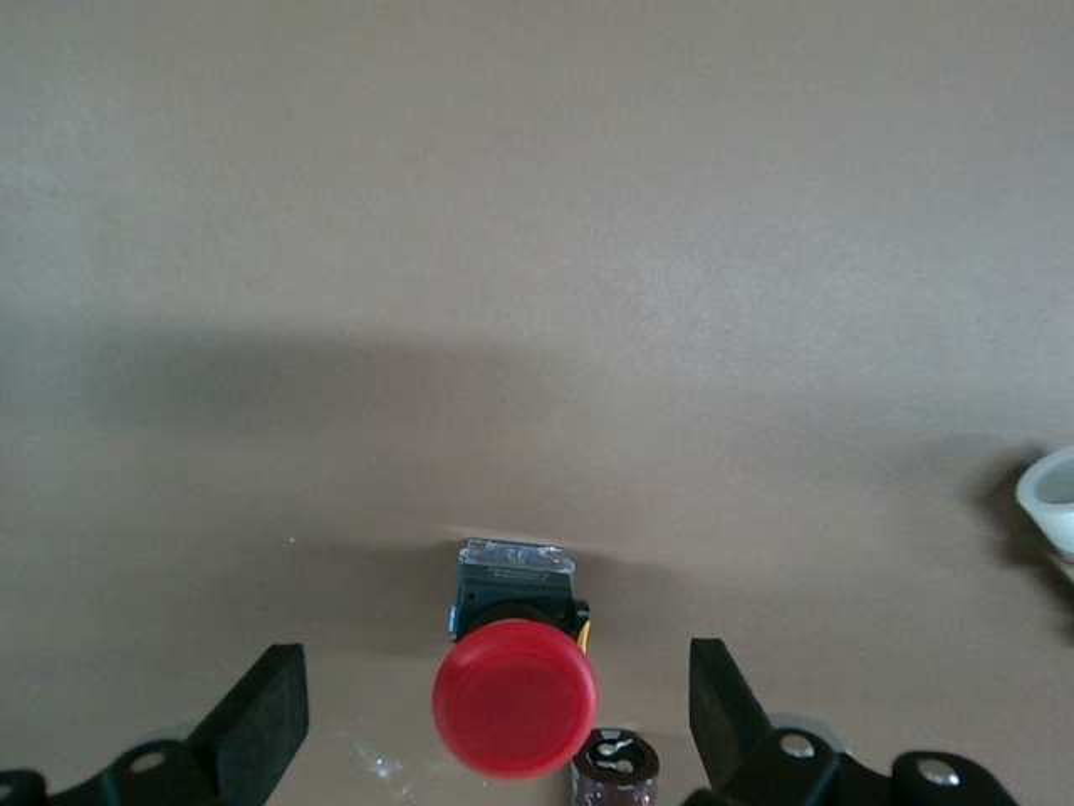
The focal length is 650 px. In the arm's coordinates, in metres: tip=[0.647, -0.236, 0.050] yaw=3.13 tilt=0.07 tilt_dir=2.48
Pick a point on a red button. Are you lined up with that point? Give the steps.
Red button: pixel (516, 684)
Spot straight below the gripper: (501, 656)
Error right in the picture ≈ 0.003 m
Error up in the picture ≈ 0.002 m
Picture right, in the arm's axes = (cos(yaw), sin(yaw)) = (cos(3.13), sin(3.13)) = (-1.000, 0.012)
Picture up, in the arm's axes = (-sin(yaw), cos(yaw)) = (-0.012, -1.000)
Move = error right * picture right + error up * picture up = 0.003 * (-1.000, 0.012) + 0.002 * (-0.012, -1.000) = (-0.003, -0.002) m
Target = tip + move = (0.647, -0.236) + (-0.003, -0.002) = (0.644, -0.238) m
Length of the move = sqrt((-0.003)^2 + (-0.002)^2) = 0.004 m
Lined up (within 0.02 m)? 0.004 < 0.02, so yes
